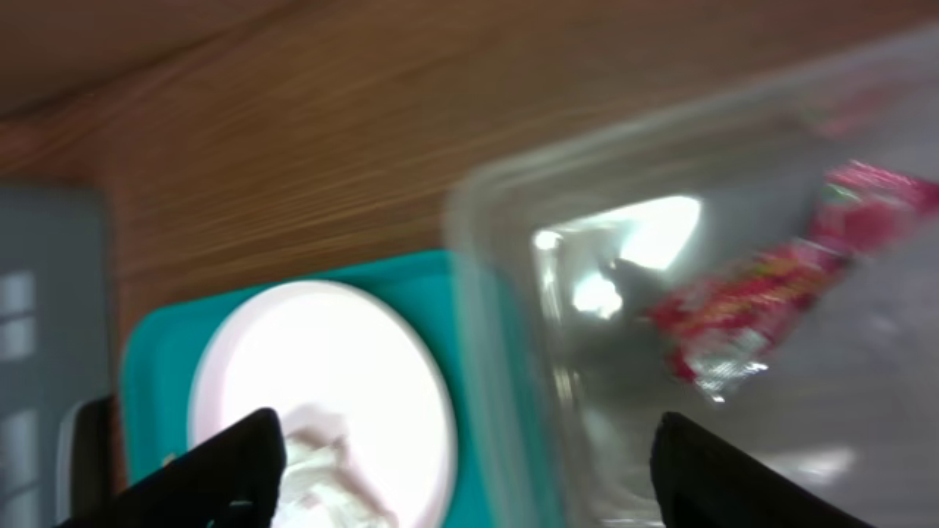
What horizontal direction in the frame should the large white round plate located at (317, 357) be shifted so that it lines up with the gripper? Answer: Right
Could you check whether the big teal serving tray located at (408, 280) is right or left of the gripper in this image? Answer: Left
